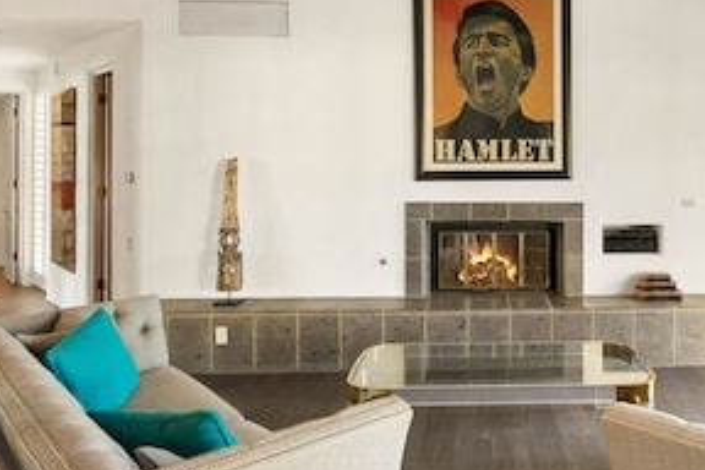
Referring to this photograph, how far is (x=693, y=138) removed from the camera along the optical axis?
4.85 metres

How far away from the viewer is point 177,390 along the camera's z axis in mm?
3316

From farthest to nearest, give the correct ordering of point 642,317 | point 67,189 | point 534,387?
point 67,189 → point 642,317 → point 534,387

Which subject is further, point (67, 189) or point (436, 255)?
point (67, 189)

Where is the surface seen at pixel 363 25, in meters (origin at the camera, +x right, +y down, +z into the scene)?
(0.10, -1.51, 5.11)

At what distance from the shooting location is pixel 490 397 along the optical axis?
3534 millimetres

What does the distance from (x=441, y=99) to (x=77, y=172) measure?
11.8ft

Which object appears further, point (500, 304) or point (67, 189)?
point (67, 189)

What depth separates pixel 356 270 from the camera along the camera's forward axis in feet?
17.4

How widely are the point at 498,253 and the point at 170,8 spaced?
117 inches

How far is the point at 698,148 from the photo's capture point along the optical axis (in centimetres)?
485

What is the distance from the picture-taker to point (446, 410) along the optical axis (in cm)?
409

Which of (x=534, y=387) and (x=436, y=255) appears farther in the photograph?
(x=436, y=255)

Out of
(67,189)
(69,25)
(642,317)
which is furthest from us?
(67,189)

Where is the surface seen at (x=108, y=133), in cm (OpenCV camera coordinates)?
(-193, -87, 637)

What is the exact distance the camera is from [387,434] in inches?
82.9

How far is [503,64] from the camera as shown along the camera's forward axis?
5.01m

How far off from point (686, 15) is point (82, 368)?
4331mm

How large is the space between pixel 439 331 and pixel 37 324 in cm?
236

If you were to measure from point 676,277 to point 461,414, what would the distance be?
2100 mm

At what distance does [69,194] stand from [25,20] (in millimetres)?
2040

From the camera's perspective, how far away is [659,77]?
4.84m

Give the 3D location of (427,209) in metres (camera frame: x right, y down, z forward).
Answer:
(0.56, -0.19, 5.19)
